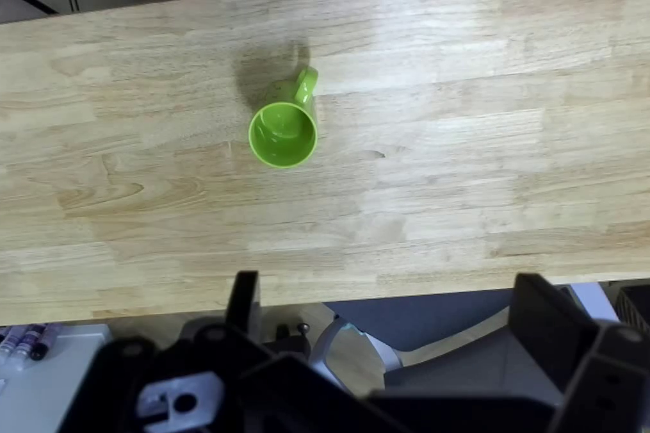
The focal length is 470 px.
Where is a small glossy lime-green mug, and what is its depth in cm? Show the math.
Location: (282, 125)
Edges: (282, 167), (283, 81)
Apparent span = √((283 − 282)² + (167 − 81)²) = 86 px
True span ≈ 11.8 cm
Depth = focal length × true span / apparent span = 470 × 11.8 / 86 = 64.5 cm
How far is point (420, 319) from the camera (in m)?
1.172
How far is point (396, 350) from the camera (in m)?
1.282
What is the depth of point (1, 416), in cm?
161.1
